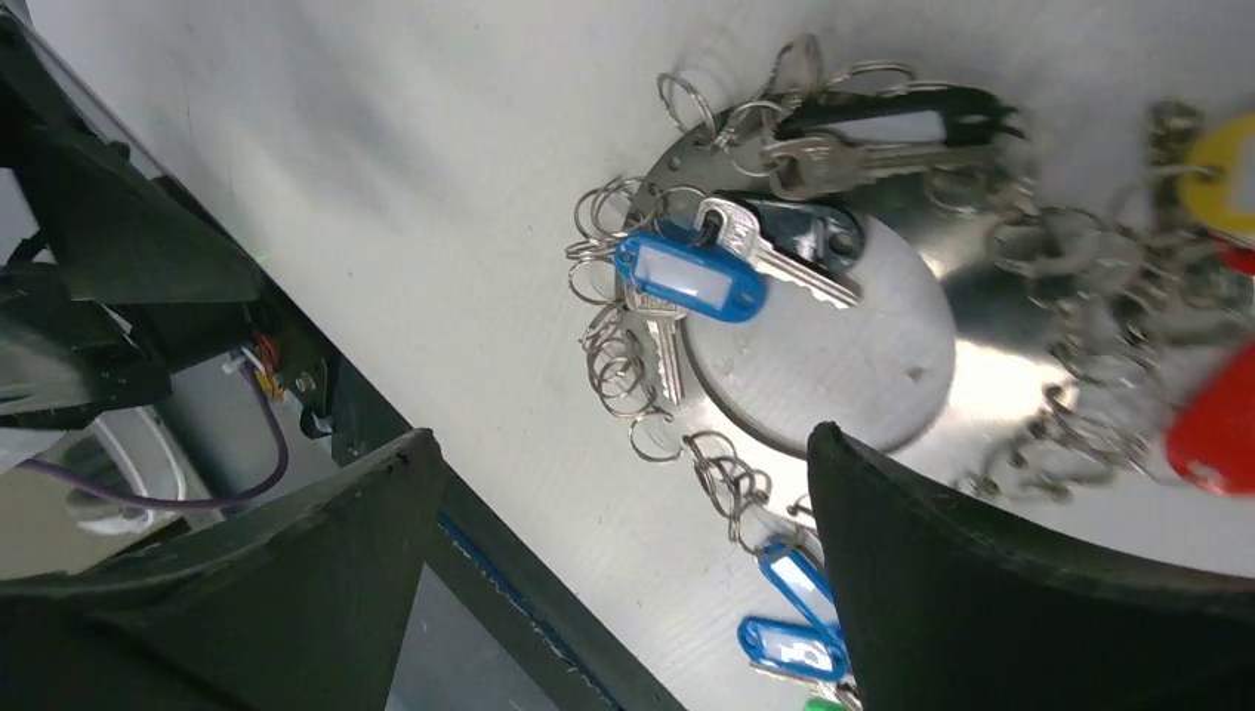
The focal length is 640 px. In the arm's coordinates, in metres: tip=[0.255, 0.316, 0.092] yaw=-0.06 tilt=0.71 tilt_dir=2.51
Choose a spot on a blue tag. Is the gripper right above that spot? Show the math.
Blue tag: pixel (694, 277)
Going straight down, the gripper lands at: (760, 324)
Offset right in the picture ≈ -0.020 m
Offset up in the picture ≈ 0.013 m
Picture right, in the arm's axes = (cos(yaw), sin(yaw)) = (cos(-0.06), sin(-0.06)) = (0.998, -0.060)
Picture up, in the arm's axes = (-sin(yaw), cos(yaw)) = (0.060, 0.998)
Move = offset right · picture right + offset up · picture up = -0.020 · (0.998, -0.060) + 0.013 · (0.060, 0.998) = (-0.019, 0.014) m
New position = tip + move = (0.255, 0.316) + (-0.019, 0.014) = (0.236, 0.330) m
Distance to move = √((-0.019)² + 0.014²) = 0.024 m
Lined up (within 0.02 m)? 0.024 ≥ 0.02, so no
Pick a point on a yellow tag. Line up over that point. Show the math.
Yellow tag: pixel (1217, 196)
Going straight down, the gripper lands at: (760, 324)
Offset right in the picture ≈ 0.093 m
Offset up in the picture ≈ 0.056 m
Picture right, in the arm's axes = (cos(yaw), sin(yaw)) = (cos(-0.06), sin(-0.06)) = (0.998, -0.060)
Picture up, in the arm's axes = (-sin(yaw), cos(yaw)) = (0.060, 0.998)
Move = offset right · picture right + offset up · picture up = 0.093 · (0.998, -0.060) + 0.056 · (0.060, 0.998) = (0.096, 0.050) m
New position = tip + move = (0.255, 0.316) + (0.096, 0.050) = (0.351, 0.366) m
Distance to move = √(0.096² + 0.050²) = 0.108 m
Lined up to begin with (within 0.02 m)? 0.108 ≥ 0.02, so no
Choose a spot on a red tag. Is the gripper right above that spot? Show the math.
Red tag: pixel (1214, 428)
Going straight down, the gripper lands at: (760, 324)
Offset right in the picture ≈ 0.110 m
Offset up in the picture ≈ 0.007 m (measured parallel to the ground, though from here the point appears below the landing spot)
Picture right, in the arm's axes = (cos(yaw), sin(yaw)) = (cos(-0.06), sin(-0.06)) = (0.998, -0.060)
Picture up, in the arm's axes = (-sin(yaw), cos(yaw)) = (0.060, 0.998)
Move = offset right · picture right + offset up · picture up = 0.110 · (0.998, -0.060) + 0.007 · (0.060, 0.998) = (0.110, 0.000) m
New position = tip + move = (0.255, 0.316) + (0.110, 0.000) = (0.365, 0.316) m
Distance to move = √(0.110² + 0.000²) = 0.110 m
Lined up (within 0.02 m)? 0.110 ≥ 0.02, so no
